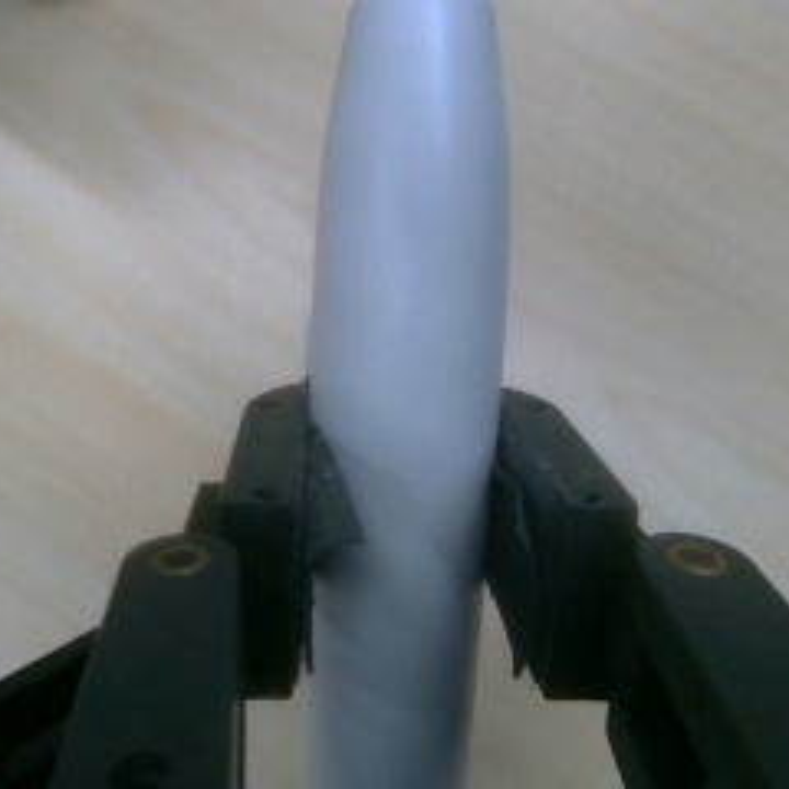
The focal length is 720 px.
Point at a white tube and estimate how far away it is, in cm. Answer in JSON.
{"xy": [412, 189], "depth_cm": 8.2}
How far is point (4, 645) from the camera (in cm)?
17.4
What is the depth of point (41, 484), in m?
0.179
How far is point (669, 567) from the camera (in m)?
0.067
